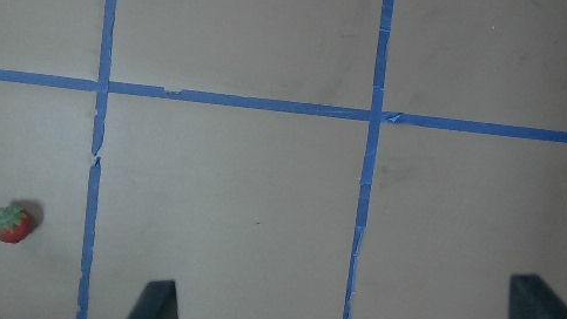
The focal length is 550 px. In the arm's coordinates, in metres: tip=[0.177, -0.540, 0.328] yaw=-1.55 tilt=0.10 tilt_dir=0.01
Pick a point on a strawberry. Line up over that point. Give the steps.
Strawberry: at (11, 222)
Where the gripper would land: (316, 155)
Error right in the image ~ -0.264 m
Error up in the image ~ -0.049 m
Image right, in the arm's axes = (cos(yaw), sin(yaw)) = (cos(-1.55), sin(-1.55)) = (0.021, -1.000)
Image up, in the arm's axes = (-sin(yaw), cos(yaw)) = (1.000, 0.021)
Move = error right * image right + error up * image up = -0.264 * (0.021, -1.000) + (-0.049) * (1.000, 0.021) = (-0.055, 0.263) m
Target = tip + move = (0.177, -0.540) + (-0.055, 0.263) = (0.122, -0.277) m
Length of the move = sqrt((-0.055)**2 + 0.263**2) = 0.269 m
Lined up to begin with (within 0.02 m)? 0.269 >= 0.02, so no
